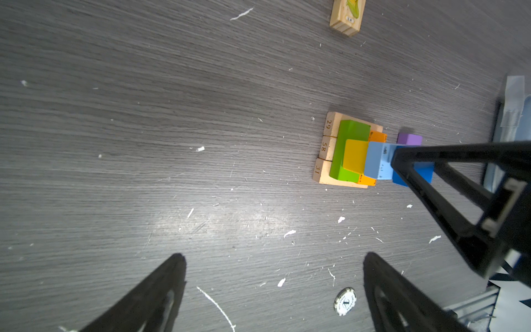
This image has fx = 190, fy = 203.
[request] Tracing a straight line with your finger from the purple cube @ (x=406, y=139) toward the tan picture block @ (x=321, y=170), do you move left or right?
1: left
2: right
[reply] 1
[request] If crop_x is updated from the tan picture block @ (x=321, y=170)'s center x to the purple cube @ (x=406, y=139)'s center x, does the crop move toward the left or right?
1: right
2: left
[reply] 1
